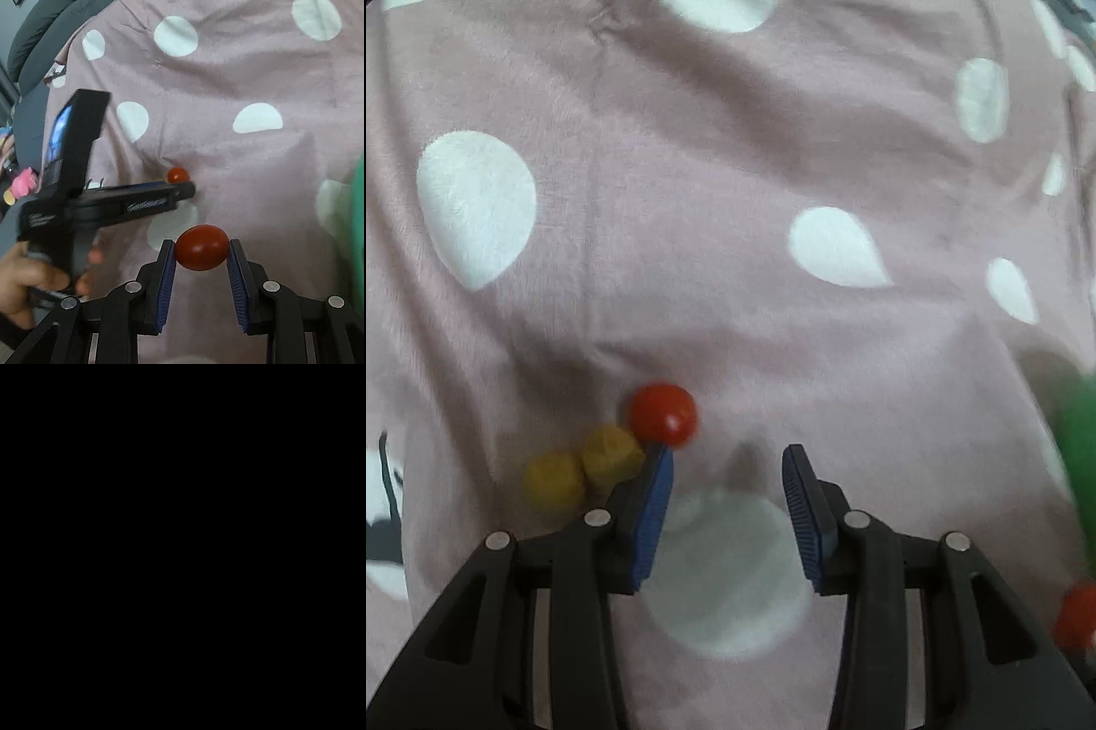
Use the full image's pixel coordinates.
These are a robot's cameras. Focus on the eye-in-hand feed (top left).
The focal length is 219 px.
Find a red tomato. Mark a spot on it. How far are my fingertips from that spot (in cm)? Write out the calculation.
Where the fingertips would meet: pixel (203, 249), depth ≈ 12.9 cm
Red tomato: pixel (201, 248), depth ≈ 11.1 cm
Ahead = object depth - fingertip depth = 11.1 - 12.9 = -1.8 cm
Right of the fingertips ≈ -0.1 cm
Down from the fingertips ≈ -0.6 cm
Total distance = √(ahead² + right² + down²) = √((-1.8)² + (-0.1)² + (-0.6)²) = 1.9 cm
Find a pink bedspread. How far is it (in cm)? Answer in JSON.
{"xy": [256, 70], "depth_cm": 26.1}
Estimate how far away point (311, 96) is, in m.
0.255
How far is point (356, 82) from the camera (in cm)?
21.8
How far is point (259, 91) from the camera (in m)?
0.280
